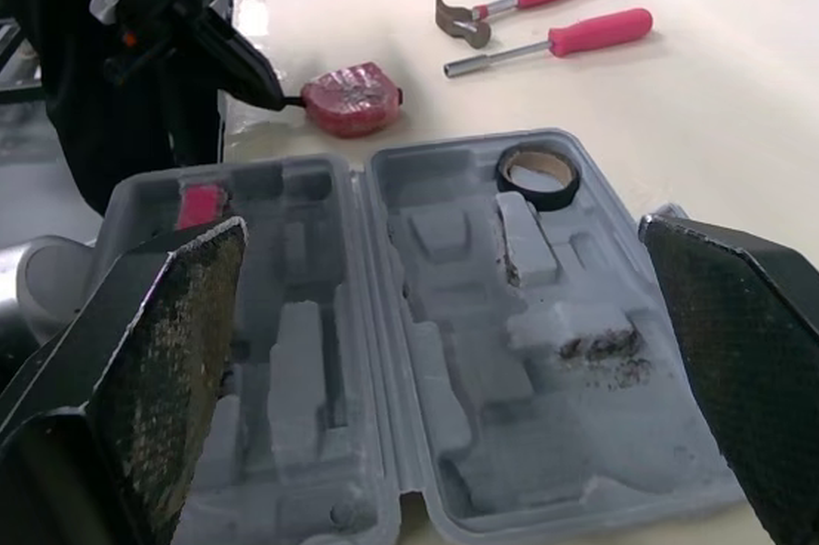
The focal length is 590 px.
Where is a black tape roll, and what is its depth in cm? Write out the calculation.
Pixel: (538, 159)
Endpoints: (501, 156), (574, 195)
Size in the image = √((574 − 501)² + (195 − 156)²) = 83 px
Real size ≈ 4.4 cm
Depth = focal length × real size / size in the image = 590 × 4.4 / 83 = 31.3 cm
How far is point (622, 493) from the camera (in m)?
0.191
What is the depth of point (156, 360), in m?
0.065
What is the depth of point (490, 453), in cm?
21.1
